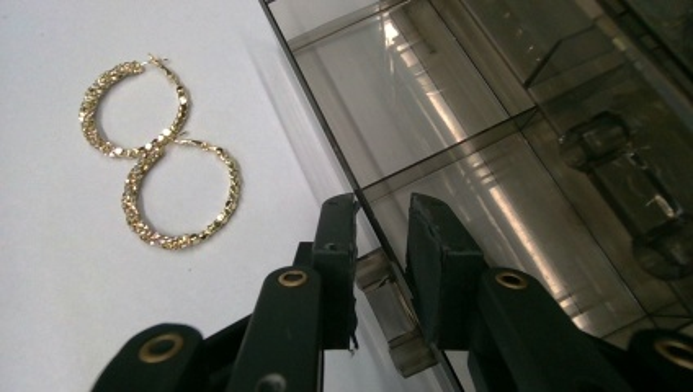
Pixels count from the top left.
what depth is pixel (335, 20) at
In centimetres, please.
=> ~15.1 cm.
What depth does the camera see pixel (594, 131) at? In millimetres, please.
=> ~71 mm.
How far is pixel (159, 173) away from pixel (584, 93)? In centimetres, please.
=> ~13.7 cm.
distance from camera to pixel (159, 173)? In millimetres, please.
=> ~135 mm.
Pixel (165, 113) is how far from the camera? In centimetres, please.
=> ~14.3 cm.
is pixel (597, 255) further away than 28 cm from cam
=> Nope.
